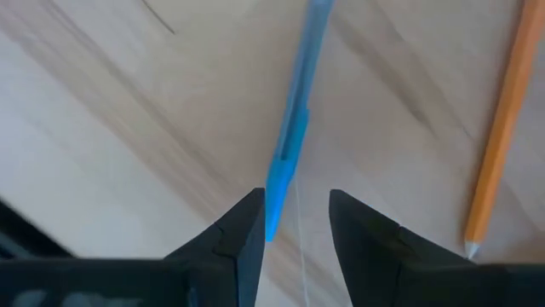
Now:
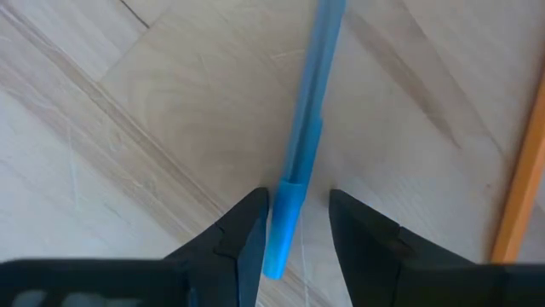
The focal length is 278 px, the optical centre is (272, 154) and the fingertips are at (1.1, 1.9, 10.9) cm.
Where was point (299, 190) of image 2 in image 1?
[289, 165]
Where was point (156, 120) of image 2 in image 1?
[176, 108]
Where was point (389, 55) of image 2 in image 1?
[372, 55]
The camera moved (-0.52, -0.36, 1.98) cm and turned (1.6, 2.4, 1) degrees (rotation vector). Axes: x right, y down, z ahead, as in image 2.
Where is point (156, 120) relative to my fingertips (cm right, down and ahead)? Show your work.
Same point in image 1: (176, 108)
Lens distortion: small
Without the rotation = (176, 108) rotated by (-1.6, -2.4, -1) degrees = (162, 117)
Disparity in x = 162 - 156 = 6 px, too small to triangulate
Depth ≈ 9.8 cm
Right of the camera = (x - centre x) · depth / focal length = (156 - 272) · 9.8 / 278 = -4.1 cm
Down from the camera = (y - centre y) · depth / focal length = (120 - 154) · 9.8 / 278 = -1.2 cm
From the fingertips = (right, down, depth) - fingertips = (-4.1, -1.2, 9.8) - (1.1, 1.9, 10.9) = (-5.2, -3.1, -1.1) cm
If I closed now, would that point be between the fingertips? no
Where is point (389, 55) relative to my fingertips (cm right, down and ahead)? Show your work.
Same point in image 1: (372, 55)
Lens distortion: small
Without the rotation = (372, 55) rotated by (-1.6, -2.4, -1) degrees = (357, 63)
Disparity in x = 357 - 389 = -32 px
Pixels from centre = 357 - 272 = 85 px
Depth = (focal length · move right - pixels from centre · move ahead) / disparity = (278 · (-0.52) - 85 · 1.98) / (-32) = (-144.56 - 168.3) / (-32) = -312.86 / (-32) = 9.8 cm
Right of the camera = (x - centre x) · depth / focal length = (389 - 272) · 9.8 / 278 = 4.1 cm
Down from the camera = (y - centre y) · depth / focal length = (55 - 154) · 9.8 / 278 = -3.5 cm
From the fingertips = (right, down, depth) - fingertips = (4.1, -3.5, 9.8) - (1.1, 1.9, 10.9) = (3.0, -5.4, -1.1) cm
If I closed now, would that point be between the fingertips? no
